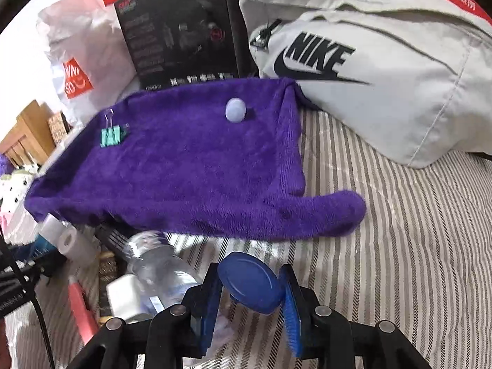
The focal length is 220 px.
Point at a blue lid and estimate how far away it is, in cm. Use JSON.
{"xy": [251, 282], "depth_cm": 9.4}
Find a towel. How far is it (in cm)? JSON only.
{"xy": [187, 170], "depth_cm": 19.8}
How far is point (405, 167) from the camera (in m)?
0.180
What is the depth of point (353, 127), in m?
0.200
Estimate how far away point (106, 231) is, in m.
0.148
